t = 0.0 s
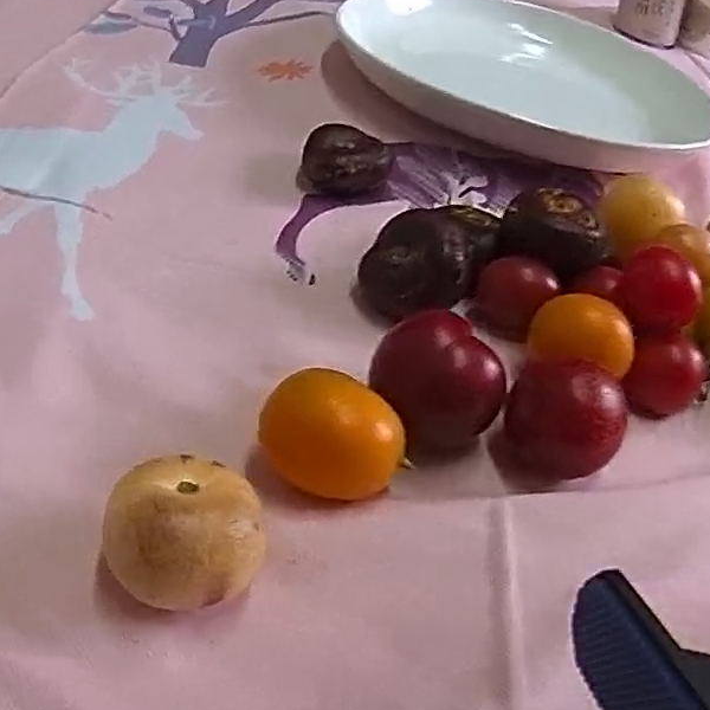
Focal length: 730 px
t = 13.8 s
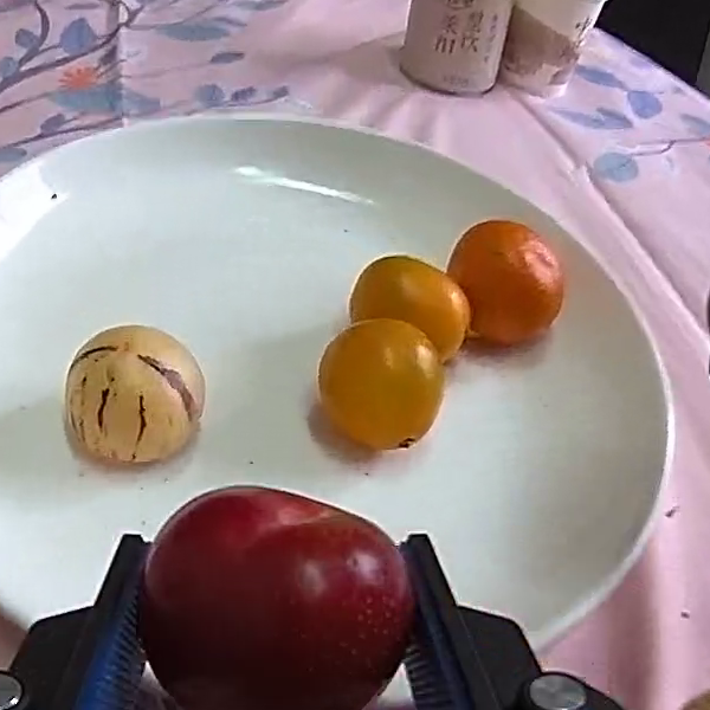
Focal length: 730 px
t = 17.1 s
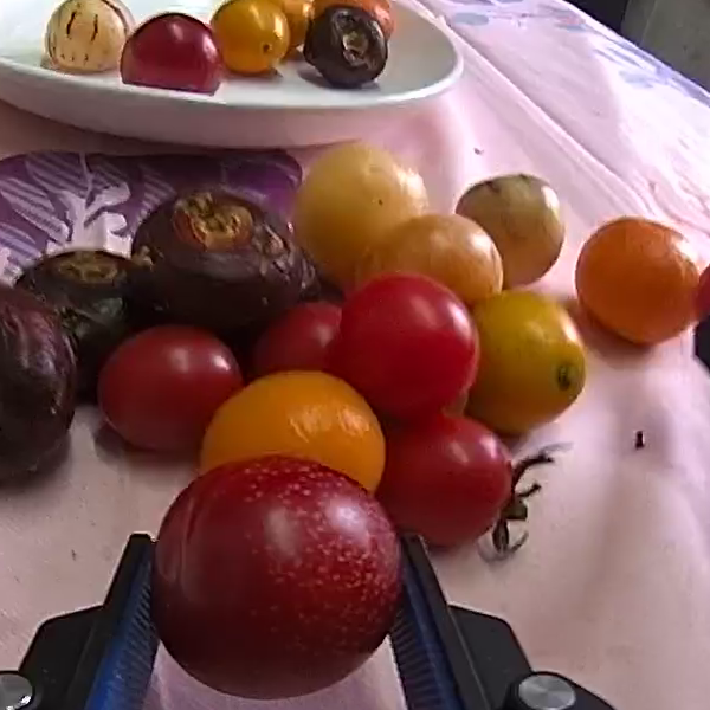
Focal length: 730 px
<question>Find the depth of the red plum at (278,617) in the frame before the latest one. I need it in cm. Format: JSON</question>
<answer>{"estimate_cm": 9.6}</answer>
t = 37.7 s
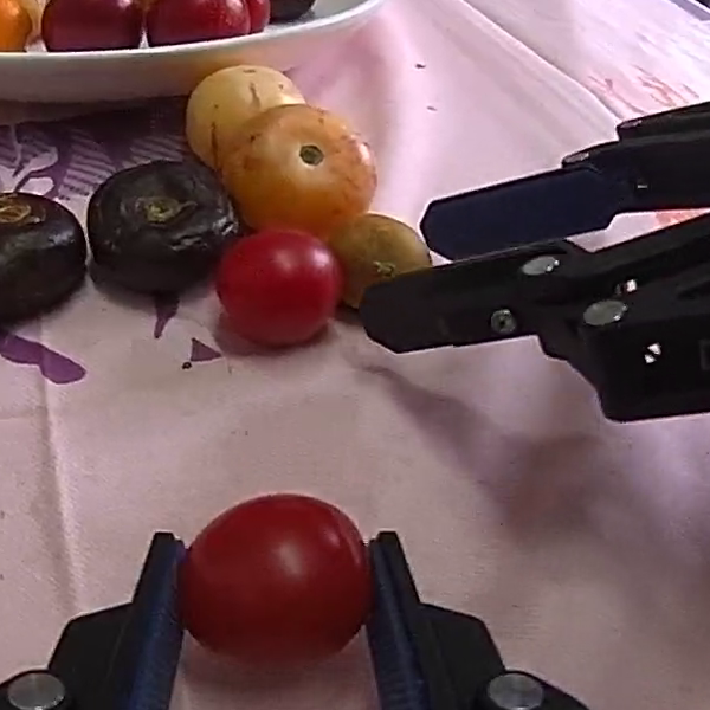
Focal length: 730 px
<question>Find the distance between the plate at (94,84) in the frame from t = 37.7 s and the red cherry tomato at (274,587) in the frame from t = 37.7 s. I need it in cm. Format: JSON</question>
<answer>{"estimate_cm": 18.8}</answer>
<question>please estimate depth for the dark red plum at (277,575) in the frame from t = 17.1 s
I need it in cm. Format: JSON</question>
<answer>{"estimate_cm": 9.5}</answer>
